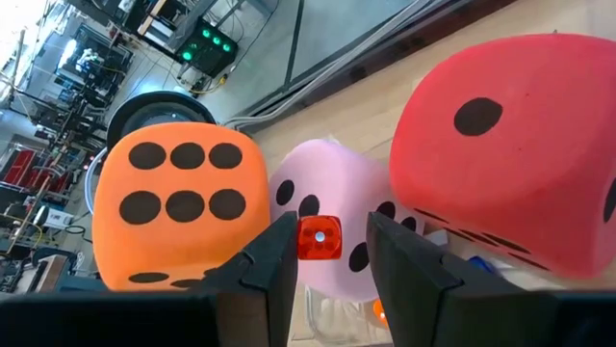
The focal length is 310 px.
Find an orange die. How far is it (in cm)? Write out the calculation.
Position in the image: (183, 202)
Endpoints: (94, 209), (267, 201)
Apparent size = √((267 − 94)² + (209 − 201)²) = 173 px
Physical size ≈ 7.8 cm
Distance from the camera = focal length × physical size / apparent size = 310 × 7.8 / 173 = 14.0 cm
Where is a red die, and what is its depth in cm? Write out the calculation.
Position in the image: (320, 240)
Endpoints: (320, 216), (320, 259)
Apparent size = 259 − 216 = 43 px
Physical size ≈ 1.4 cm
Distance from the camera = focal length × physical size / apparent size = 310 × 1.4 / 43 = 10.1 cm
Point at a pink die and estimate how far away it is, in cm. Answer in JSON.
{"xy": [328, 182], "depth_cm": 17.1}
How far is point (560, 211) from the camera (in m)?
0.10
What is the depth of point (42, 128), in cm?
410.3
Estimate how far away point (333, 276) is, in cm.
16.6
